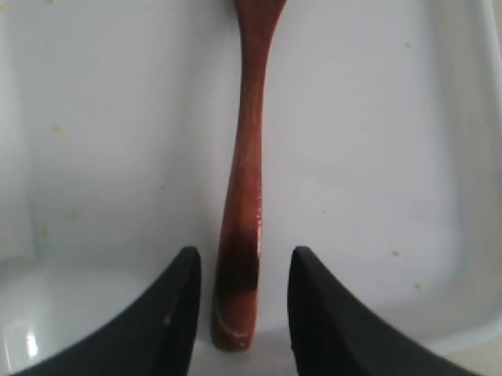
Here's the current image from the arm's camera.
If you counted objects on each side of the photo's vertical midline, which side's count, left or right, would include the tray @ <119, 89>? left
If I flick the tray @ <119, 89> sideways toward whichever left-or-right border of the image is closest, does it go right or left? left
